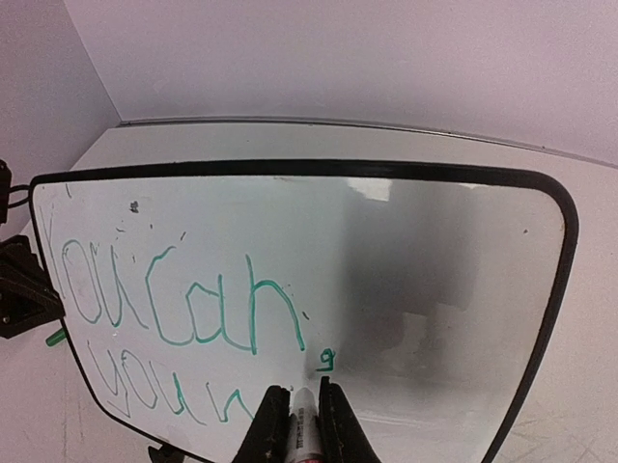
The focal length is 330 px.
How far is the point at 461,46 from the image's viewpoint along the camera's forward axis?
0.346 metres

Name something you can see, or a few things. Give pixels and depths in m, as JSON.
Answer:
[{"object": "marker", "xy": [301, 430], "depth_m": 0.070}]

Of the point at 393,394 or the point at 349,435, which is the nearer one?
the point at 349,435

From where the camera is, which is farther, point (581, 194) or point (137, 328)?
point (581, 194)

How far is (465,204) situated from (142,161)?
0.531 meters

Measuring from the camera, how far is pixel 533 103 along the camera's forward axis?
0.359 m

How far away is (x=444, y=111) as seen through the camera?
1.410 ft

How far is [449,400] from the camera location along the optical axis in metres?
0.121

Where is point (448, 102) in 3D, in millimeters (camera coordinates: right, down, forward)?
(207, -185, 417)

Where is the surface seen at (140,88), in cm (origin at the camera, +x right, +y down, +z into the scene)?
(-33.0, -29.6, 58.1)

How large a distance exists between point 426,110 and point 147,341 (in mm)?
452

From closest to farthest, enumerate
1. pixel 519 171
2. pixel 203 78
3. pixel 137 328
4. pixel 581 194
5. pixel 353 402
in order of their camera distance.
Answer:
pixel 519 171 < pixel 353 402 < pixel 137 328 < pixel 581 194 < pixel 203 78

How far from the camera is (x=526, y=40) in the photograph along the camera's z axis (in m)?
0.299

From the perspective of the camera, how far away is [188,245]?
138mm

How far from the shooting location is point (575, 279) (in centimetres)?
25.5

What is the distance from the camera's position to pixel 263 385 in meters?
0.151

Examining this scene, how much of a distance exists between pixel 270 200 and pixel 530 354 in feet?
0.389

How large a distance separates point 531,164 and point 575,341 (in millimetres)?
242
